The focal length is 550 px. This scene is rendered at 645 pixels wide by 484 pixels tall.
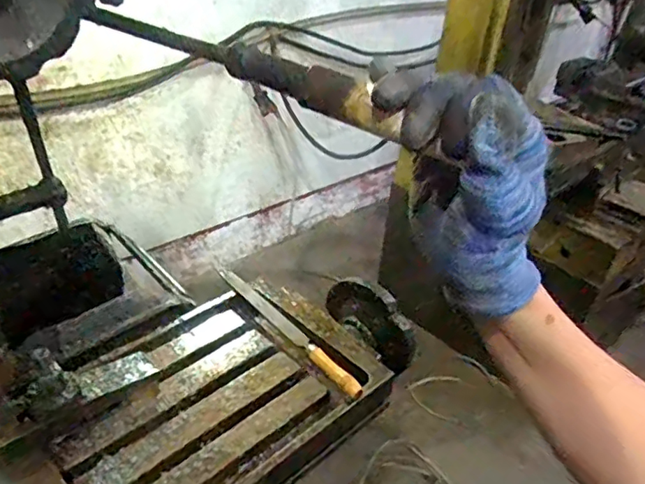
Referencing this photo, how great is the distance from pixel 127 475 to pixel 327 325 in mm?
284

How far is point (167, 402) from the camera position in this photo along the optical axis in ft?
1.88

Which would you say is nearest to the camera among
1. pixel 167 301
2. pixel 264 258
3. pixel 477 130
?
pixel 477 130

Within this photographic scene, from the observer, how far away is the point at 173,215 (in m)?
1.98

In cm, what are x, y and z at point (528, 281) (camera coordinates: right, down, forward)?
(11.3, 2.2, 29.9)

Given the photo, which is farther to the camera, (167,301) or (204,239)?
(204,239)

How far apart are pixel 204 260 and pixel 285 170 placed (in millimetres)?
479

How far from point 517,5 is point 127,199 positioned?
130.9 centimetres

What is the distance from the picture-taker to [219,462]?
52.1 cm

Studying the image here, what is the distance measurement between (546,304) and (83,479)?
427 mm

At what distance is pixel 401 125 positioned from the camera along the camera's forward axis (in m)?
0.28

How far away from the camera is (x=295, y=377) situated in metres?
0.61

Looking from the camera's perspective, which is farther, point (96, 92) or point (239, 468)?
point (96, 92)

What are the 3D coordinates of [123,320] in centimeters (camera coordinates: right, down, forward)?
(-23.4, 9.4, 65.1)

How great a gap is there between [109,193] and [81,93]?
0.35 m

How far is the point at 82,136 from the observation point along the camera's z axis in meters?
1.64

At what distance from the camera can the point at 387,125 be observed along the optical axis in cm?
29.3

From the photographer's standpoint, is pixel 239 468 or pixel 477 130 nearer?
pixel 477 130

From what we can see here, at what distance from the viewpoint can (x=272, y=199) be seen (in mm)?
2270

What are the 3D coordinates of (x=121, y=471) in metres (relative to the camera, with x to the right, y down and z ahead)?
(-0.186, 0.212, 0.502)

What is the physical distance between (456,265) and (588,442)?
0.523ft

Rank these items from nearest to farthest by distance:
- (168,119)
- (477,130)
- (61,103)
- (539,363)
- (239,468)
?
(477,130) → (539,363) → (239,468) → (61,103) → (168,119)

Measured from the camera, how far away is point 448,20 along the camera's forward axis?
176.3cm
